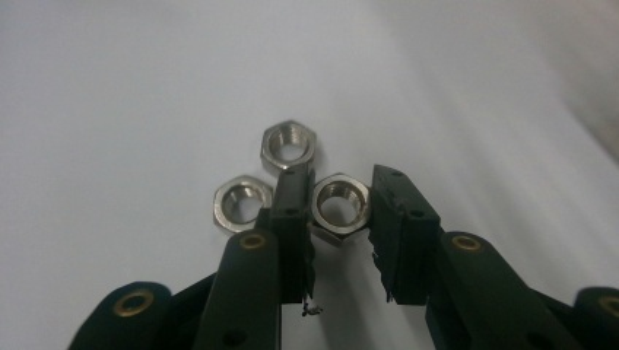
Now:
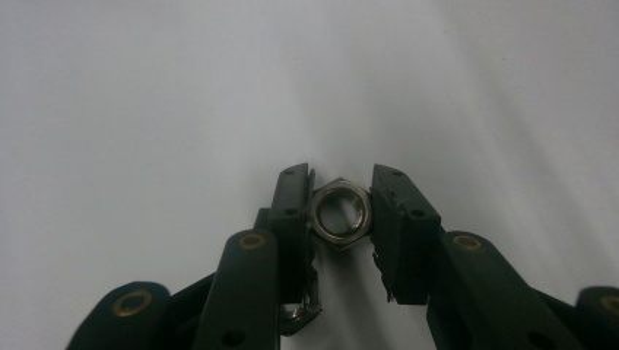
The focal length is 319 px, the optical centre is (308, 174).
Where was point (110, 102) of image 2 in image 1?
[119, 74]
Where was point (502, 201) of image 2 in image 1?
[441, 155]
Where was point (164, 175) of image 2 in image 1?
[154, 127]
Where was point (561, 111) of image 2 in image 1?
[487, 91]
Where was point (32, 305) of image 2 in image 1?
[18, 225]
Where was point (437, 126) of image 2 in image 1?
[385, 98]
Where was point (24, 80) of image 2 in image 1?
[53, 57]
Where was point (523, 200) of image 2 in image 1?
[458, 154]
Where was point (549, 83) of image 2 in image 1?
[477, 72]
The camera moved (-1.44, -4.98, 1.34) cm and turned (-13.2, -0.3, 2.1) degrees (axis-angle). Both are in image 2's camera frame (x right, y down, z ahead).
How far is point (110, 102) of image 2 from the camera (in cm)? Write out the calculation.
Match in image 1: (119, 74)
Lens distortion: small
With the camera's turn undone = (119, 74) rotated by (13.2, 0.3, -2.1) degrees = (96, -6)
Shift in y = -6 − 102 = -108 px
Pixels from centre = -6 − 174 = -180 px
Depth = (focal length × move down − pixels from centre × move ahead) ÷ shift = (319 × (-4.98) − (-180) × 1.34) ÷ (-108) = (-1588.62 − (-241.2)) ÷ (-108) = -1347.42 ÷ (-108) = 12.5 cm
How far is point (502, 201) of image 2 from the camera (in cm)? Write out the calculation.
Match in image 1: (441, 155)
Lens distortion: small
With the camera's turn undone = (441, 155) rotated by (13.2, 0.3, -2.1) degrees = (447, 73)
Shift in y = 73 − 201 = -128 px
Pixels from centre = 73 − 174 = -101 px
Depth = (focal length × move down − pixels from centre × move ahead) ÷ shift = (319 × (-4.98) − (-101) × 1.34) ÷ (-128) = (-1588.62 − (-135.34)) ÷ (-128) = -1453.28 ÷ (-128) = 11.4 cm
